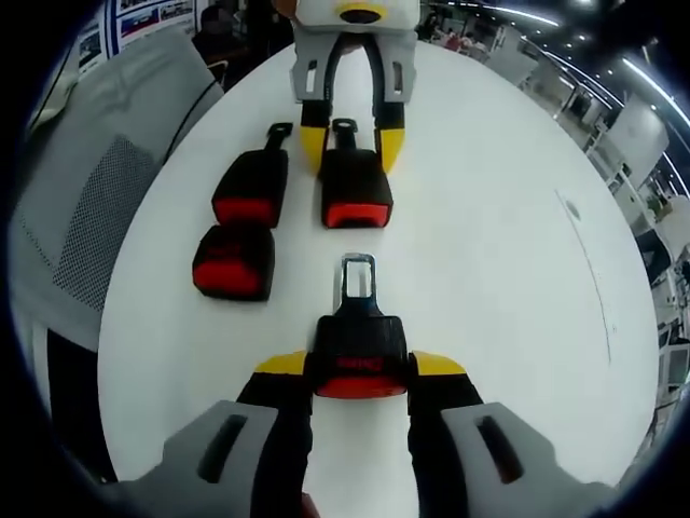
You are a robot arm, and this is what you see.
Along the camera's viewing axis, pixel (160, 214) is 6.5 in out.
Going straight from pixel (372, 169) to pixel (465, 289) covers 4.7 in.
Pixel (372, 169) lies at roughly 6.6 in from the camera.
